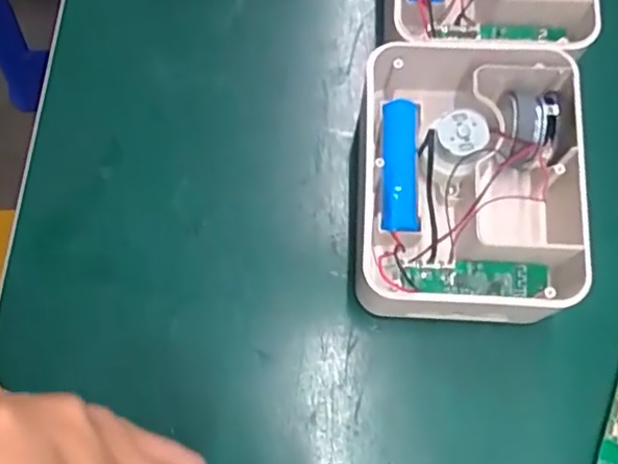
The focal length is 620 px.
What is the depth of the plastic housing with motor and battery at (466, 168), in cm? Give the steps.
Edges: (473, 42), (473, 321)
True size ≈ 13.6 cm
Apparent size = 321 - 42 = 279 px
Depth = focal length * true size / apparent size = 620 * 13.6 / 279 = 30.2 cm
